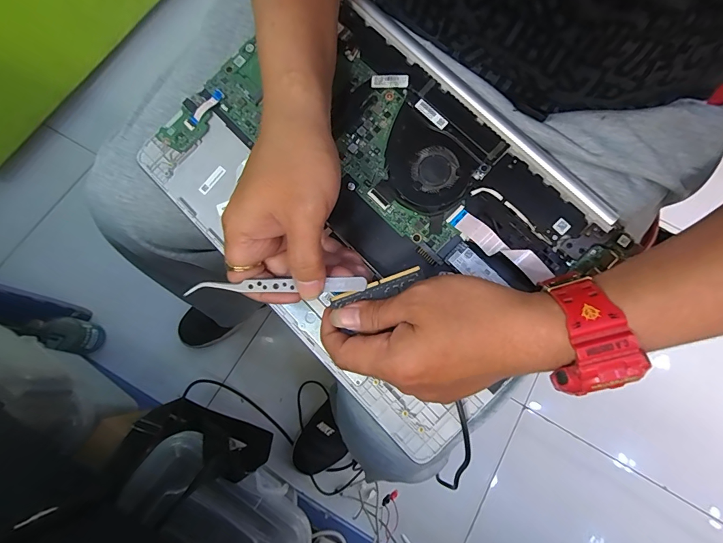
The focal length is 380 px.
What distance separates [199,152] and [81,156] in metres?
0.858

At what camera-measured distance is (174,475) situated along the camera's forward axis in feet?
1.573

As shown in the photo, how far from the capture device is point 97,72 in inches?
38.62

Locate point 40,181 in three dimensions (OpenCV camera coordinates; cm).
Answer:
(-77.5, -21.7, 91.1)

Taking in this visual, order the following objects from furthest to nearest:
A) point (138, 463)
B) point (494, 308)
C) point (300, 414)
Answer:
1. point (300, 414)
2. point (138, 463)
3. point (494, 308)

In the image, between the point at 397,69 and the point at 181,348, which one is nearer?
the point at 397,69

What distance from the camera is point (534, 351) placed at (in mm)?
206

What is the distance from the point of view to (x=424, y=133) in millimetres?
304

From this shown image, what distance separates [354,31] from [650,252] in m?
0.278

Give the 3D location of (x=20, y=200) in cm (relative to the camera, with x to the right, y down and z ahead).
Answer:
(-81.3, -16.9, 89.9)

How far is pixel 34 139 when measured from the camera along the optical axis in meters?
0.893

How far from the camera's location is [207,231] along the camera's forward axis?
0.318 meters

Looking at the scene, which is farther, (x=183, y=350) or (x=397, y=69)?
(x=183, y=350)

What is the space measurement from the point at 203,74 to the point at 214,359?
2.189ft

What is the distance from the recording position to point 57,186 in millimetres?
925

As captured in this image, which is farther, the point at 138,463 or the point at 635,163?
the point at 138,463

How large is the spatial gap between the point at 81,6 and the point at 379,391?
3.795ft

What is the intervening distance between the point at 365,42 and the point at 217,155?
158 millimetres

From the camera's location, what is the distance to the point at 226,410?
81.5 centimetres

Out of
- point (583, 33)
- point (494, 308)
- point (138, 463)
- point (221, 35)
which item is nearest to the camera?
point (494, 308)

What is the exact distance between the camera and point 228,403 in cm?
82.1

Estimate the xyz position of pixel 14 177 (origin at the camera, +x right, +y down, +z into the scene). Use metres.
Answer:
(-0.818, -0.222, 0.889)

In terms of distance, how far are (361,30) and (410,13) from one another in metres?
0.044
